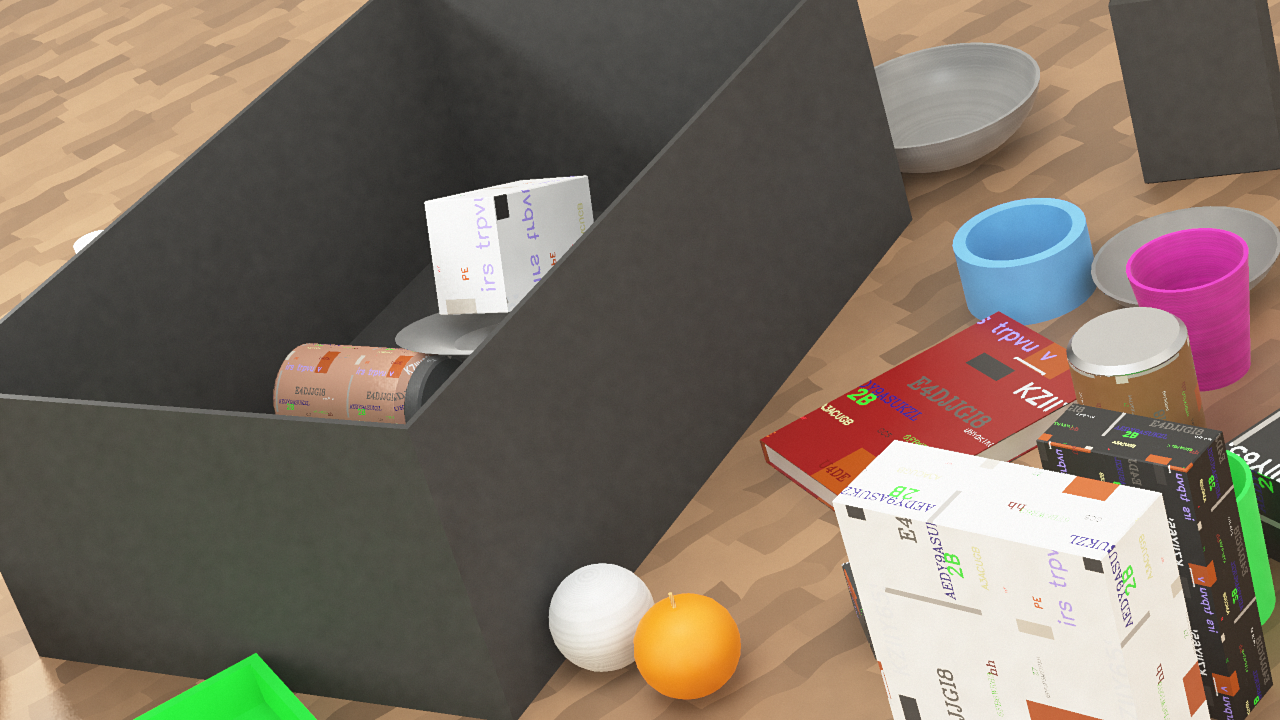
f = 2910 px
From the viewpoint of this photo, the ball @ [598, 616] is 1.8 m away.
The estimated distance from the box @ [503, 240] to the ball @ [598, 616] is 0.4 m.
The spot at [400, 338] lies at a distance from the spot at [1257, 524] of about 0.7 m.
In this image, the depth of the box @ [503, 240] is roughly 2.1 m.
